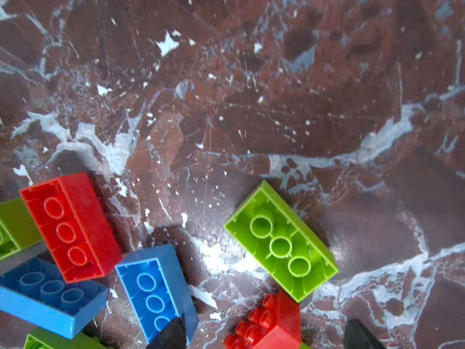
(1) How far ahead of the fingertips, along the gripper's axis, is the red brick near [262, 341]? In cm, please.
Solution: ~2.6 cm.
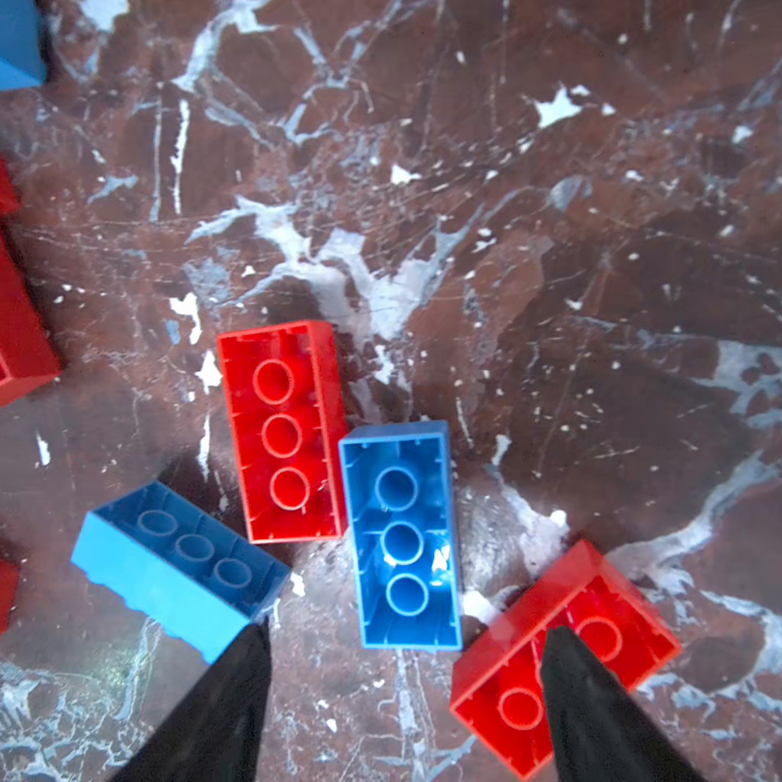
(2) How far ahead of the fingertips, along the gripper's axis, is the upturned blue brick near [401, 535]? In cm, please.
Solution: ~4.4 cm.
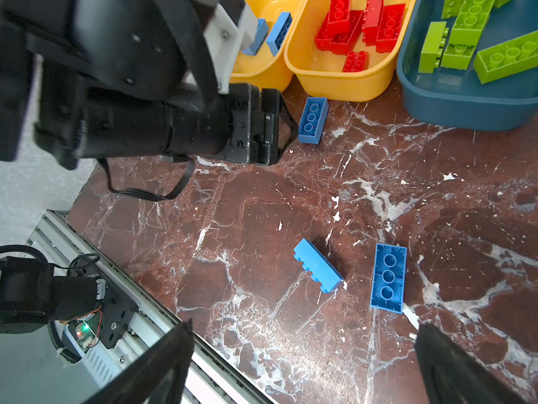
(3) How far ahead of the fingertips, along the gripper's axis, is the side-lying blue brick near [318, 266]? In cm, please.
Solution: ~14.3 cm.
